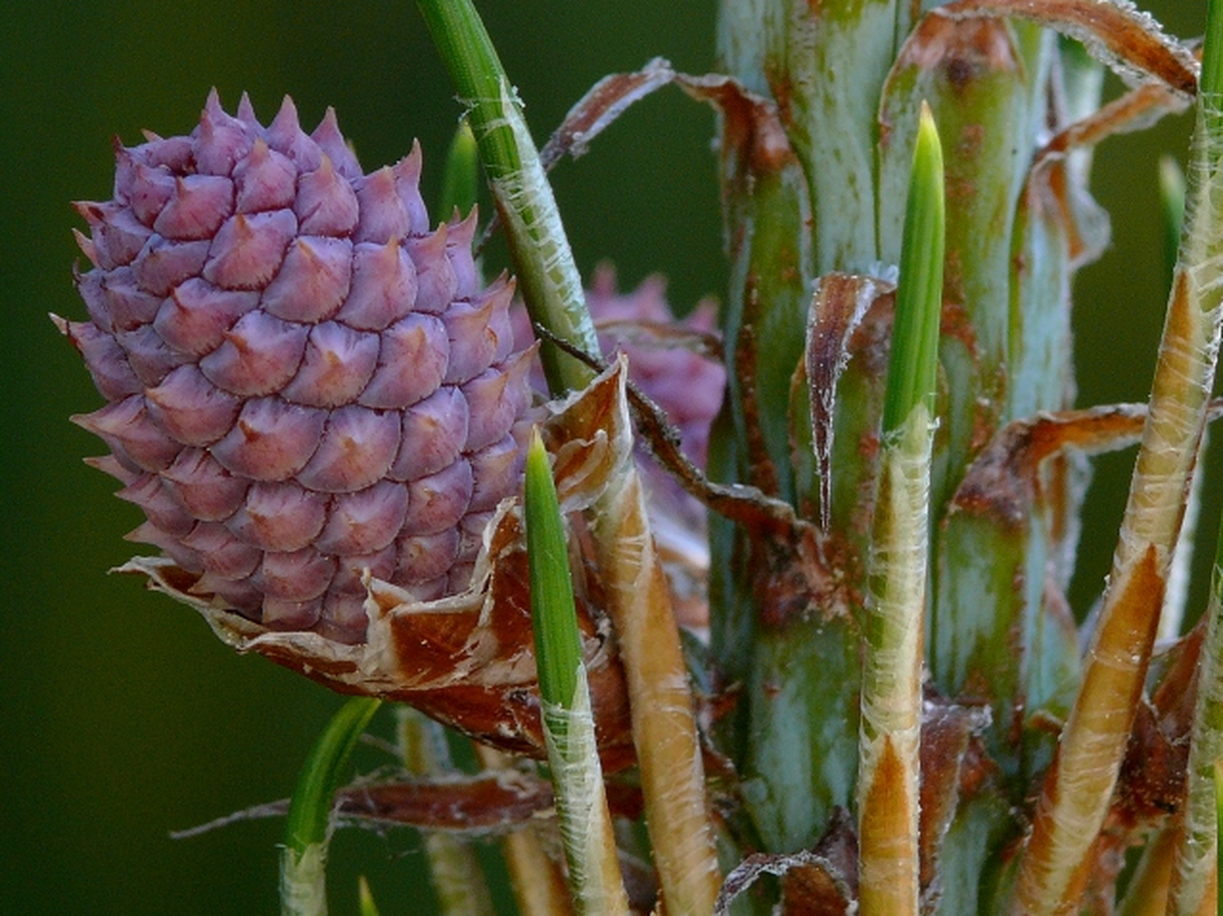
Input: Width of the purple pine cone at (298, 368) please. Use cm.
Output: It's about 1.0 cm across.
